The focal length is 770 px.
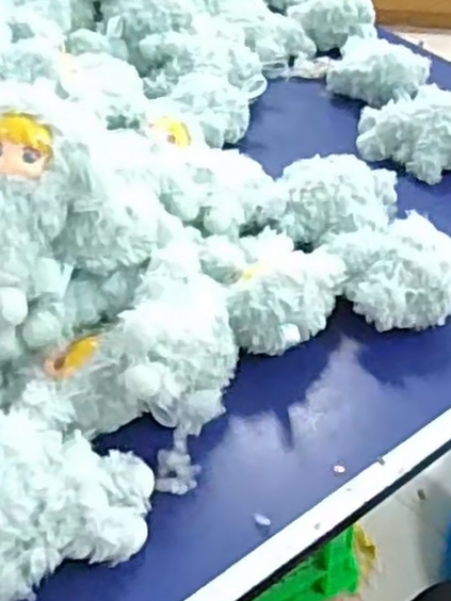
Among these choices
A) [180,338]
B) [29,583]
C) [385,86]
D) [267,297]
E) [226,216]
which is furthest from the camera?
[385,86]

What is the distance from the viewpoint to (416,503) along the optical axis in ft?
3.645

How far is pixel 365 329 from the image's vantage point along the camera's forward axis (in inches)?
24.66

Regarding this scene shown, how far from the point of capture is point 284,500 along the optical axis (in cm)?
51.9

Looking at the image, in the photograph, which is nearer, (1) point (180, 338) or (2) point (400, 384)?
(1) point (180, 338)

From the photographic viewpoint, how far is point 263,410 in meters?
0.583

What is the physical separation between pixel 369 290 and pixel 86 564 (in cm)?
28.7

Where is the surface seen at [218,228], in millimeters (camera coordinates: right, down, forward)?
(-5, -59, 644)

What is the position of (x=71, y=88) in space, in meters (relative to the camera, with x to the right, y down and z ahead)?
(-0.135, -0.191, 0.720)

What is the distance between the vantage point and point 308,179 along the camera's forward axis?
693 mm

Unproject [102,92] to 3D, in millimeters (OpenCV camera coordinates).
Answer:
(-112, -195, 743)

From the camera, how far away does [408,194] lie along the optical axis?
2.574 feet

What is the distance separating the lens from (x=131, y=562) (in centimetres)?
49.1

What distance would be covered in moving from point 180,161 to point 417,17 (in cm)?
193.9

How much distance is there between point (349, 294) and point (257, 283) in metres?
0.087

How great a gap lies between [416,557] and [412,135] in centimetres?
59.1

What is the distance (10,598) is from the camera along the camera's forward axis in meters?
0.461

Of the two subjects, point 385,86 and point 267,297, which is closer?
point 267,297

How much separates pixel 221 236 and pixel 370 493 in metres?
0.244

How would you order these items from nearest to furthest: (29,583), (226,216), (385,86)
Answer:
1. (29,583)
2. (226,216)
3. (385,86)

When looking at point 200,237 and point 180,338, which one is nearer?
point 180,338

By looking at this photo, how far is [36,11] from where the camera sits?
872mm

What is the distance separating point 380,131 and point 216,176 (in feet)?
0.811
